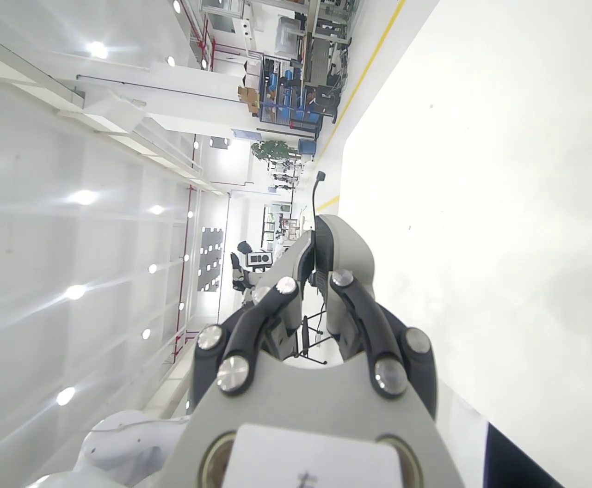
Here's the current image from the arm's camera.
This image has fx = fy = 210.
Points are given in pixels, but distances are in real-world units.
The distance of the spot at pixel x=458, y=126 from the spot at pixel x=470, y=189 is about 0.10m.
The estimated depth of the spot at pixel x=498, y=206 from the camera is 0.22m.
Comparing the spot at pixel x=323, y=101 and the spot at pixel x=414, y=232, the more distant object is the spot at pixel x=323, y=101.
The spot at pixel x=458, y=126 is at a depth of 0.29m.
